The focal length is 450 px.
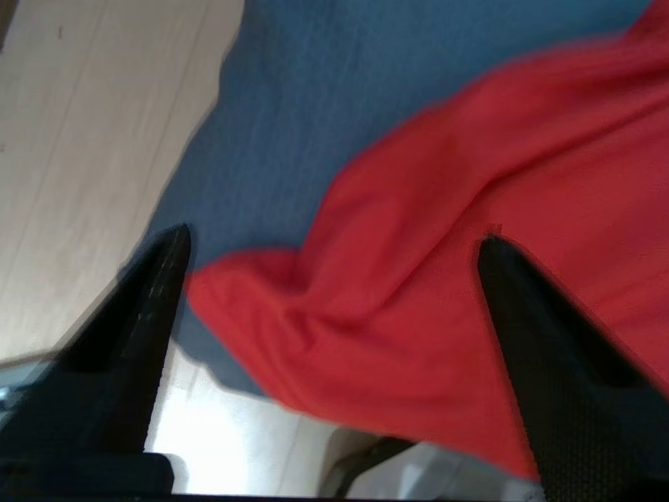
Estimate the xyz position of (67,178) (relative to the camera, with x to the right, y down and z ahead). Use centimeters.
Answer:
(-51.9, -14.0, 84.0)

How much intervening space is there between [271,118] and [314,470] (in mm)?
731

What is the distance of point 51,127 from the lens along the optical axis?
84.7cm

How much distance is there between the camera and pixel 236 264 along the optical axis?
0.732 feet

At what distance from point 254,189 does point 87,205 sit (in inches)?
29.36

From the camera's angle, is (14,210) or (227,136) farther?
(14,210)

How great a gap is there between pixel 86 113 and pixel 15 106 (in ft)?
0.49

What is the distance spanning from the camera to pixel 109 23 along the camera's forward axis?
86.6 centimetres

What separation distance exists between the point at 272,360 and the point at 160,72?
0.80m

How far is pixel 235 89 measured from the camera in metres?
0.24

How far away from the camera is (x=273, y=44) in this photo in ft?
0.76

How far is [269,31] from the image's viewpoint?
235 millimetres

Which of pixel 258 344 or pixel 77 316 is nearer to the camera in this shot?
pixel 258 344

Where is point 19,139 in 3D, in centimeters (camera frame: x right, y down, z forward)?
(-62.1, -22.0, 84.5)

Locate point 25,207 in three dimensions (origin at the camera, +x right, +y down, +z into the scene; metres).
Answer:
(-0.604, -0.085, 0.836)

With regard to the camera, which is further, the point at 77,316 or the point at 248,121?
the point at 77,316

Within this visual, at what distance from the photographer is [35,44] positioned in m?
0.86

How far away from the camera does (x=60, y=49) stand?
0.86 m

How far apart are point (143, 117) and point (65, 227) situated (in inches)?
10.30

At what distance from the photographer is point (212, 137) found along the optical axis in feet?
0.79
